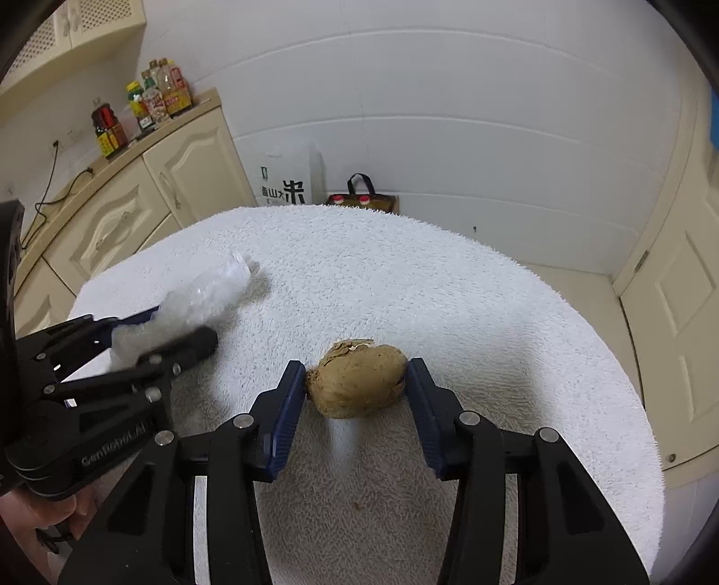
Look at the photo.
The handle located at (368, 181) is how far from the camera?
37 inches
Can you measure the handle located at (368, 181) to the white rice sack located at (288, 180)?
11 inches
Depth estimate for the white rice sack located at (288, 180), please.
36 inches
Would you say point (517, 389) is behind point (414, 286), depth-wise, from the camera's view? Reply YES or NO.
NO
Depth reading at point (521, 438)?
3 inches
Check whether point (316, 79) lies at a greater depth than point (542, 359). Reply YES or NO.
YES
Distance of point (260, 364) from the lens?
5 inches
